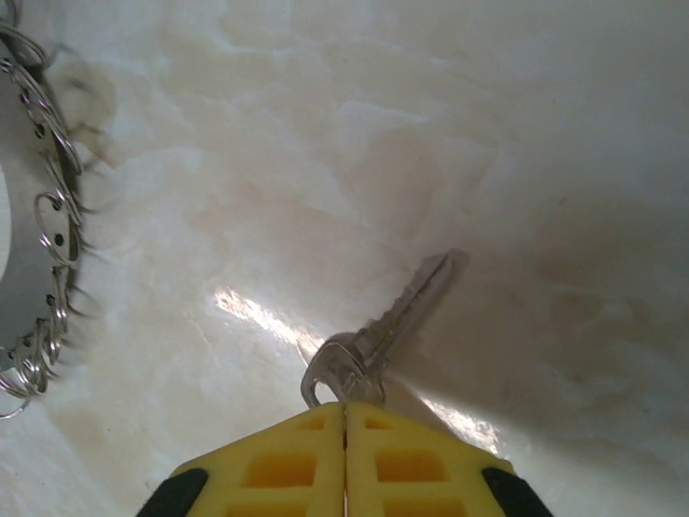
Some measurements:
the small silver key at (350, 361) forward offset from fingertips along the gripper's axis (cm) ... 2.2
